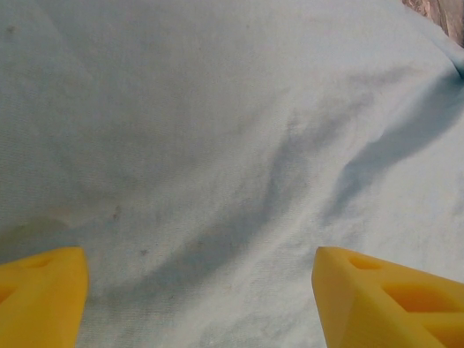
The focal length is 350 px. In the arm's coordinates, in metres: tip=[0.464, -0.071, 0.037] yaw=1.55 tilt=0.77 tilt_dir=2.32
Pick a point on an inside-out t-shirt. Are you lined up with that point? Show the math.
Inside-out t-shirt: pixel (172, 83)
Where the gripper would land, going straight down: (161, 250)
Error right in the picture ≈ 0.002 m
Error up in the picture ≈ 0.053 m
Picture right, in the arm's axes = (cos(yaw), sin(yaw)) = (cos(1.55), sin(1.55)) = (0.021, 1.000)
Picture up, in the arm's axes = (-sin(yaw), cos(yaw)) = (-1.000, 0.021)
Move = error right * picture right + error up * picture up = 0.002 * (0.021, 1.000) + 0.053 * (-1.000, 0.021) = (-0.053, 0.003) m
Goal = tip + move = (0.464, -0.071) + (-0.053, 0.003) = (0.411, -0.068) m
Length of the move = sqrt((-0.053)^2 + 0.003^2) = 0.053 m
Lined up (within 0.02 m)? 0.053 >= 0.02, so no
